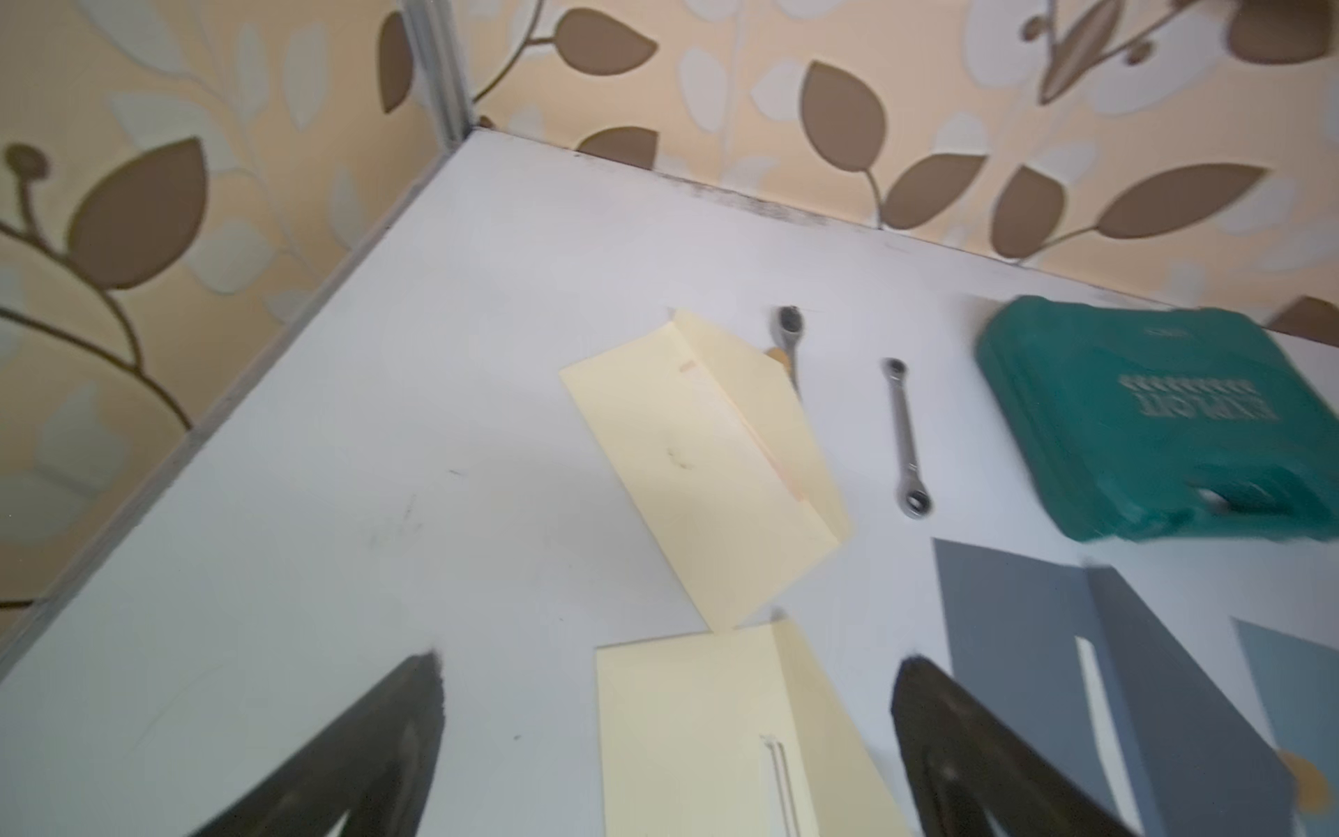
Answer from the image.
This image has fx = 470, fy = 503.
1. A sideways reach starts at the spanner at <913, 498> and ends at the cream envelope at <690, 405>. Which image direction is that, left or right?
left
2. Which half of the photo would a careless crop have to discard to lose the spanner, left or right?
right
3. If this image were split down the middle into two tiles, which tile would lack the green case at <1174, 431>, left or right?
left
